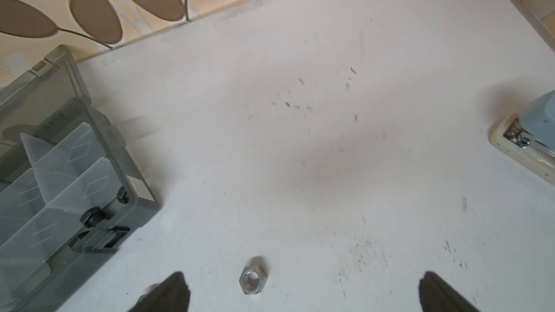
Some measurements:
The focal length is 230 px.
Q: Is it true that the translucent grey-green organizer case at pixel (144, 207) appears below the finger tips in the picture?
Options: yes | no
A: no
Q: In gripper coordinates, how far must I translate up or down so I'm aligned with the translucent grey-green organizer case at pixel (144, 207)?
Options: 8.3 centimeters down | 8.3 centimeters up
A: 8.3 centimeters down
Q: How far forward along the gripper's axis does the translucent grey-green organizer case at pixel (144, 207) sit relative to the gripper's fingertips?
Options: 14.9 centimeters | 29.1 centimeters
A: 14.9 centimeters
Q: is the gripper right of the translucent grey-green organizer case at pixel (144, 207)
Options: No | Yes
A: Yes
